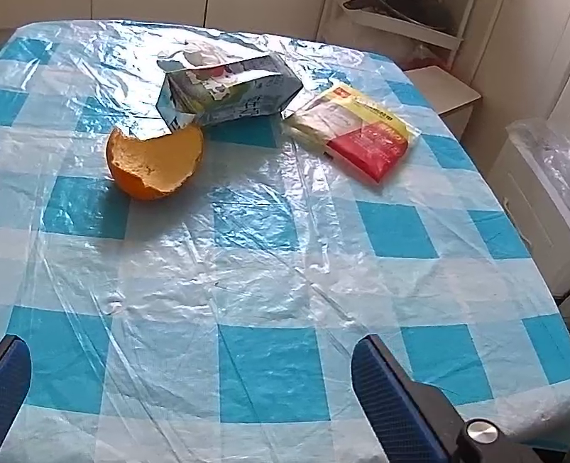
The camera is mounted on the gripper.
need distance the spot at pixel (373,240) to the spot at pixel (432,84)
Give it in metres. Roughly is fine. 0.84 m
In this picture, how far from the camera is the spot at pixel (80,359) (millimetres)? 189 mm
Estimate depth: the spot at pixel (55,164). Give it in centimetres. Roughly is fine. 28 cm
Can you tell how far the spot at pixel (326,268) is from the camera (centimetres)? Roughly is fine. 27 cm
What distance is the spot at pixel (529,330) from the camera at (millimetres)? 277 mm
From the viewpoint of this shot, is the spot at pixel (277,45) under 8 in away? No
